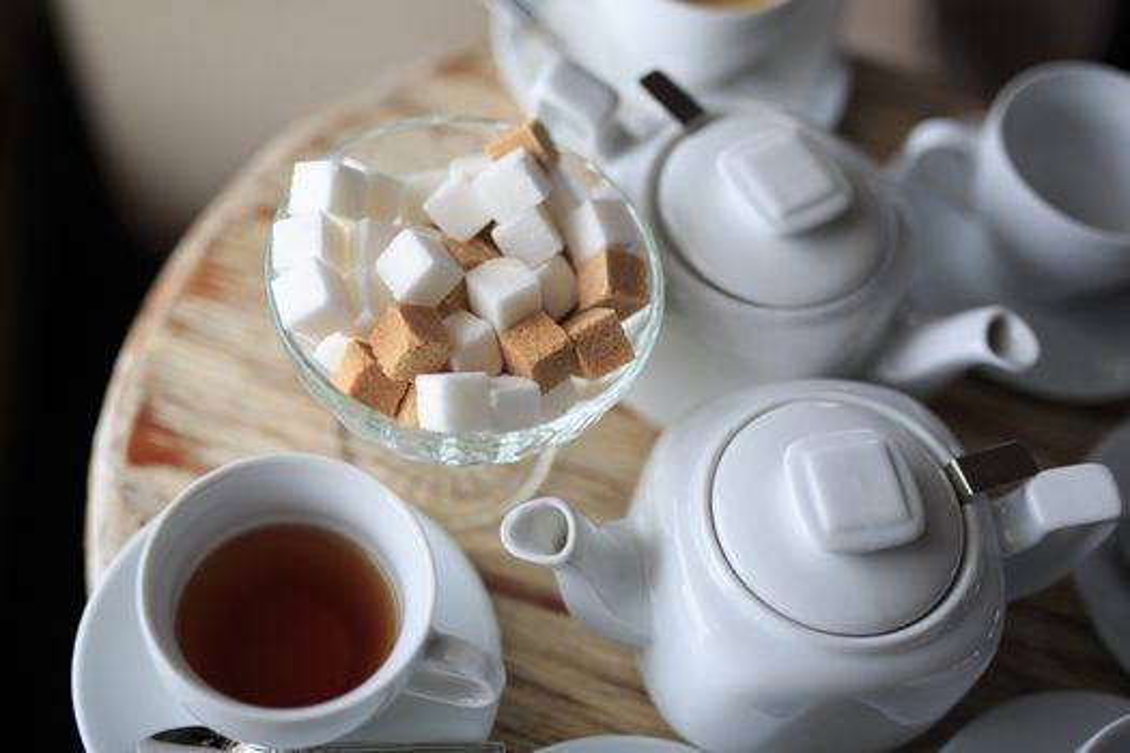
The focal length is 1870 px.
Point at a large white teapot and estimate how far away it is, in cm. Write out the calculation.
Location: (771, 250)
Opposite edges: (534, 91), (1025, 366)
Apparent size = √((1025 − 534)² + (366 − 91)²) = 563 px
True size ≈ 17.7 cm
Depth = focal length × true size ÷ apparent size = 1870 × 17.7 ÷ 563 = 58.8 cm
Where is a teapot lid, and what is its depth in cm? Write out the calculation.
Location: (838, 517)
Opposite edges: (726, 446), (948, 588)
Apparent size = √((948 − 726)² + (588 − 446)²) = 264 px
True size ≈ 7.4 cm
Depth = focal length × true size ÷ apparent size = 1870 × 7.4 ÷ 264 = 52.4 cm
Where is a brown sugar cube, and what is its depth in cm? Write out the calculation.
Location: (410, 341)
Opposite edges: (373, 330), (448, 351)
Apparent size = √((448 − 373)² + (351 − 330)²) = 78 px
True size ≈ 2.3 cm
Depth = focal length × true size ÷ apparent size = 1870 × 2.3 ÷ 78 = 55.1 cm
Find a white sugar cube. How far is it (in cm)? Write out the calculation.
Location: (418, 267)
Opposite edges: (386, 250), (453, 287)
Apparent size = √((453 − 386)² + (287 − 250)²) = 77 px
True size ≈ 2.2 cm
Depth = focal length × true size ÷ apparent size = 1870 × 2.2 ÷ 77 = 53.4 cm
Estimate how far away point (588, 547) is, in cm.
53.1
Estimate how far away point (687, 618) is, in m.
0.535
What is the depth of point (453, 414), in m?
0.533
